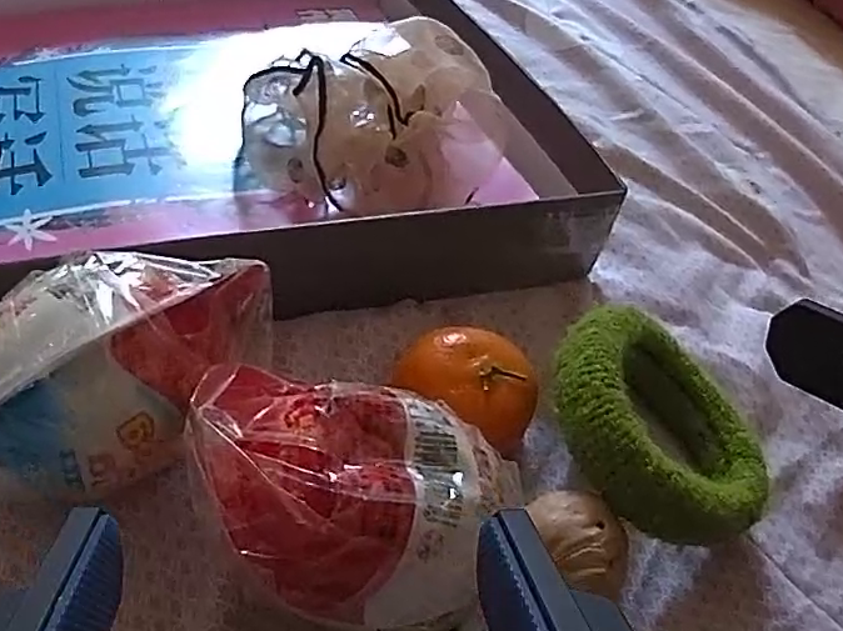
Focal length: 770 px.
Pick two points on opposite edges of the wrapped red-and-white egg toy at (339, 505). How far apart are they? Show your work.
Actual size ≈ 4.8 cm
Edge pixels: (311, 619), (370, 385)
Size in pixels = √((370 - 311)² + (619 - 385)²) = 241 px
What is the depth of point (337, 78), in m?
0.241
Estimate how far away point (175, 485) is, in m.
0.184
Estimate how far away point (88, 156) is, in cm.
27.0
